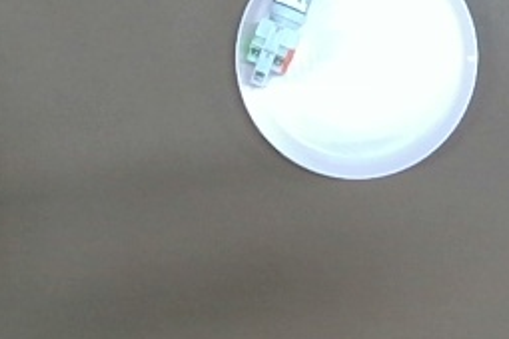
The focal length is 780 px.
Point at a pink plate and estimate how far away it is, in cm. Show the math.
Position in the image: (390, 78)
Endpoints: (234, 58), (478, 58)
Size in the image = 478 - 234 = 244 px
Real size ≈ 18.7 cm
Distance = focal length · real size / size in the image = 780 · 18.7 / 244 = 59.8 cm
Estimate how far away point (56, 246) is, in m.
0.631
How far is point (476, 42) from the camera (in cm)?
59.2
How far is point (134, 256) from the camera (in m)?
0.630
